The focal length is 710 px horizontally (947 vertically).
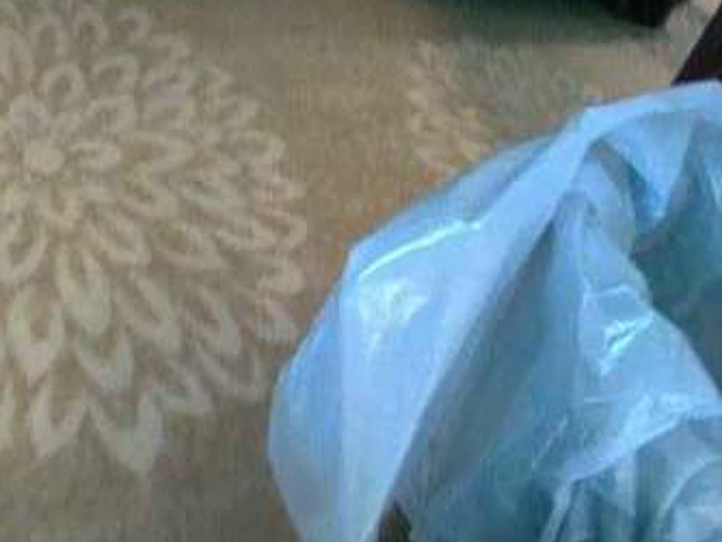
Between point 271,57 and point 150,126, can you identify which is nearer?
point 150,126

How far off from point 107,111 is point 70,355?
0.21 meters

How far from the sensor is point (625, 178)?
0.24 m

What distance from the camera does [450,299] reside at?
0.616 ft

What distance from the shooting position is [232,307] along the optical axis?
1.745 ft

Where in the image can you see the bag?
[578,465]

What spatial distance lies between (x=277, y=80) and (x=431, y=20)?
0.30 m

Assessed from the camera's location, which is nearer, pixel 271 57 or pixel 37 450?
pixel 37 450

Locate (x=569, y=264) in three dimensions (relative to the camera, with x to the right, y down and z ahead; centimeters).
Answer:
(5.4, -0.1, 19.5)

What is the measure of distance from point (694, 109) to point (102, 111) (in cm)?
48.3

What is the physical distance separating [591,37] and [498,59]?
0.833 feet

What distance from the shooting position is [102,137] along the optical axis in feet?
1.90

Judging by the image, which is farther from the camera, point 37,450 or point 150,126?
point 150,126

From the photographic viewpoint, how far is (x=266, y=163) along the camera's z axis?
652mm

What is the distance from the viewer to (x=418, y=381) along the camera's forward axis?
185 mm

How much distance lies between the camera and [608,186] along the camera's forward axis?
0.23 meters

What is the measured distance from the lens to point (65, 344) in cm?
44.8

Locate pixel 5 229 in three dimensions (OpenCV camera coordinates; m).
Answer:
(-0.254, -0.023, 0.480)
